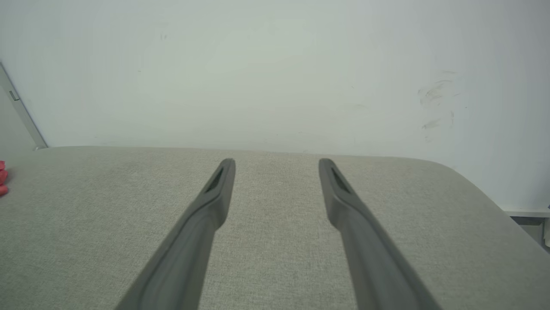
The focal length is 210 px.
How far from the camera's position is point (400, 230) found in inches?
11.07

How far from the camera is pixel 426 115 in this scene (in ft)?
1.901

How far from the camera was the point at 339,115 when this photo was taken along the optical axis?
60.9cm

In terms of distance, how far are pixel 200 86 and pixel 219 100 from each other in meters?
0.067

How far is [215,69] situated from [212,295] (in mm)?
546

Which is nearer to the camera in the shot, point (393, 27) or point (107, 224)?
point (107, 224)

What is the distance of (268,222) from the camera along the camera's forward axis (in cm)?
28.9

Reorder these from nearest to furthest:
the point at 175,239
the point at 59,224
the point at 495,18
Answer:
1. the point at 175,239
2. the point at 59,224
3. the point at 495,18

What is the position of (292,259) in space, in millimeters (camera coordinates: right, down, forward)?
(20, 125, 242)

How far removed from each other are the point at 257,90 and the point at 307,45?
0.177 m

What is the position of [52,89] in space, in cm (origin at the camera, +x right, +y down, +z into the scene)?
(-77.0, -21.6, 67.9)

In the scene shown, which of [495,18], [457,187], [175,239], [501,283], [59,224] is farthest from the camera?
[495,18]

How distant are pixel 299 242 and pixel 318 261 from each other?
0.033 m

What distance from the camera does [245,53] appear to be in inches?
22.04

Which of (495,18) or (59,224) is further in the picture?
(495,18)

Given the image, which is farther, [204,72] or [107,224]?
[204,72]

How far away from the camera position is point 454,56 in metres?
0.507

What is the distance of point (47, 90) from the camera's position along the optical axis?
2.237ft

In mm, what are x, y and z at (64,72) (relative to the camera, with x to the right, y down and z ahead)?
(-688, -259, 644)

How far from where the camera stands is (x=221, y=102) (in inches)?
24.79

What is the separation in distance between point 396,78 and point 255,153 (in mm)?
420

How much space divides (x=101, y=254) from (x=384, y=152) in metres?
0.695

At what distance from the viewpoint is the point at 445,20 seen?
476 millimetres
